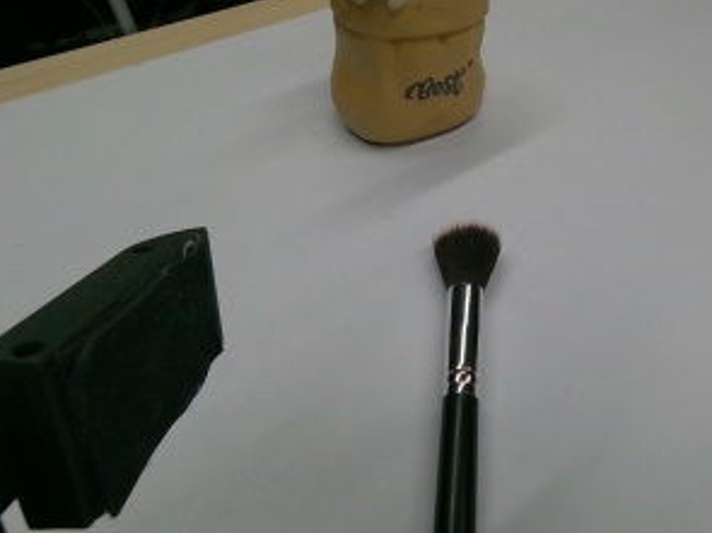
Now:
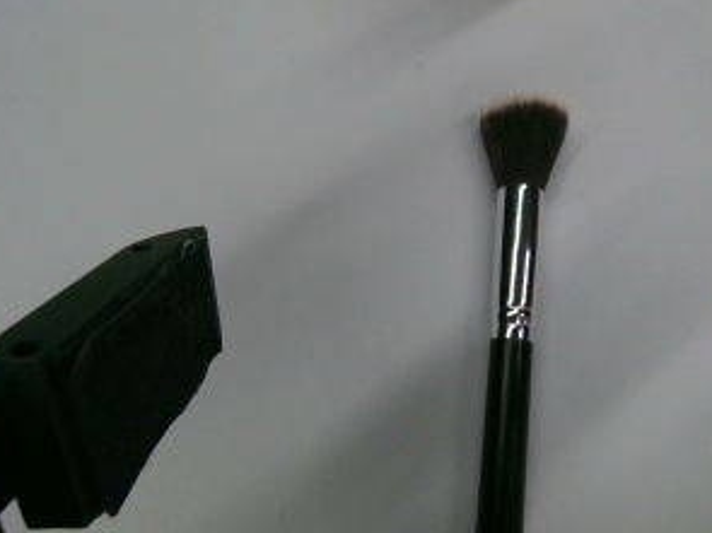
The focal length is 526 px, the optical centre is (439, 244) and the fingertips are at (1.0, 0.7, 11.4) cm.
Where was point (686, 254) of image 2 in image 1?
[608, 332]
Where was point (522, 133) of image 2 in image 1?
[463, 245]
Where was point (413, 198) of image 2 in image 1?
[380, 302]
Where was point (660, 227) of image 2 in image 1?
[583, 315]
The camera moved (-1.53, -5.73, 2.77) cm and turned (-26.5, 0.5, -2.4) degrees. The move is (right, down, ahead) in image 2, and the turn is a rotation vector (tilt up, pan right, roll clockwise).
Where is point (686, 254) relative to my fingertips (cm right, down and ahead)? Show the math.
Same point in image 1: (608, 332)
Lens distortion: small
Corrected for the turn = (608, 332) rotated by (26.5, -0.5, 2.4) degrees = (609, 91)
Shift in y = 91 - 254 = -163 px
Pixels from centre = 91 - 244 = -153 px
Depth = (focal length * move down - pixels from centre * move ahead) / shift = (526 * (-5.73) - (-153) * 2.77) / (-163) = (-3013.98 - (-423.81)) / (-163) = -2590.17 / (-163) = 15.9 cm
Right of the camera = (x - centre x) * depth / focal length = (686 - 439) * 15.9 / 526 = 7.5 cm
Down from the camera = (y - centre y) * depth / focal length = (254 - 244) * 15.9 / 526 = 0.3 cm
Offset = (right, down, depth) - fingertips = (7.5, 0.3, 15.9) - (1.0, 0.7, 11.4) = (6.5, -0.4, 4.5) cm
Is that point where the fingertips would close? no
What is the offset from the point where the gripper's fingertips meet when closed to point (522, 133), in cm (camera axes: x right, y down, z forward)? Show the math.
Same point in image 1: (463, 245)
Lens distortion: small
Corrected for the turn = (463, 245) rotated by (26.5, -0.5, 2.4) degrees = (466, -16)
Shift in y = -16 - 133 = -149 px
Pixels from centre = -16 - 244 = -260 px
Depth = (focal length * move down - pixels from centre * move ahead) / shift = (526 * (-5.73) - (-260) * 2.77) / (-149) = (-3013.98 - (-720.2)) / (-149) = -2293.78 / (-149) = 15.4 cm
Right of the camera = (x - centre x) * depth / focal length = (522 - 439) * 15.4 / 526 = 2.4 cm
Down from the camera = (y - centre y) * depth / focal length = (133 - 244) * 15.4 / 526 = -3.2 cm
Offset = (right, down, depth) - fingertips = (2.4, -3.2, 15.4) - (1.0, 0.7, 11.4) = (1.4, -3.9, 4.0) cm
Is that point where the fingertips would close? no
